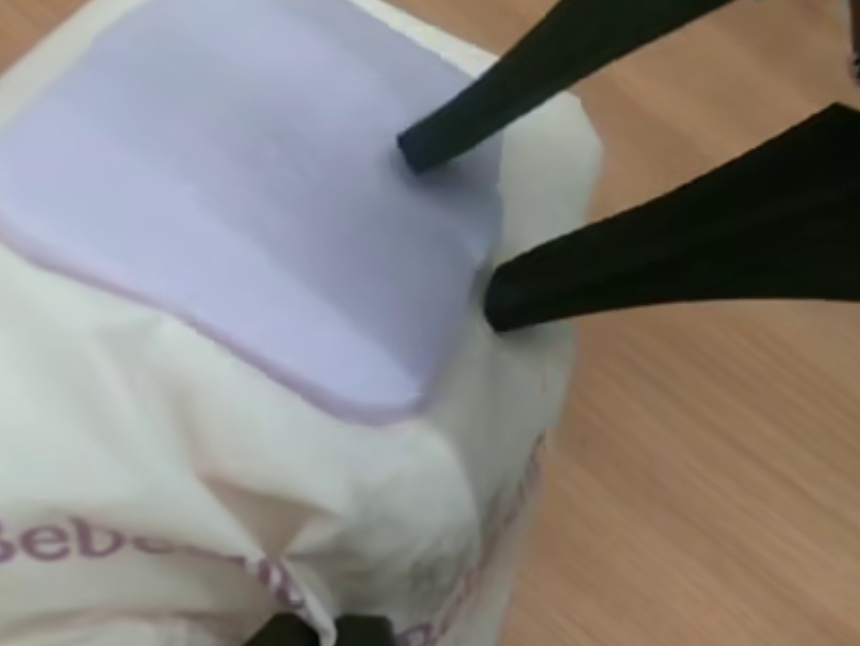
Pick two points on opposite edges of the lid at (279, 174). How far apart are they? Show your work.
Physical span ≈ 7.5 cm
Edge pixels: (70, 68), (477, 275)
Span in the image = √((477 − 70)² + (275 − 68)²) = 457 px
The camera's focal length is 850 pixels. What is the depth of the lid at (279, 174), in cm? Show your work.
Depth = focal length × physical span ÷ span in the image = 850 × 7.5 ÷ 457 = 13.9 cm
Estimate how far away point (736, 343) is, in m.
0.305
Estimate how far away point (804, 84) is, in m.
0.466
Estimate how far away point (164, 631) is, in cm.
12.7
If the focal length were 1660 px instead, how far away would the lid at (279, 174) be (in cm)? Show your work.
Depth = focal length × physical span ÷ span in the image = 1660 × 7.5 ÷ 457 = 27.2 cm
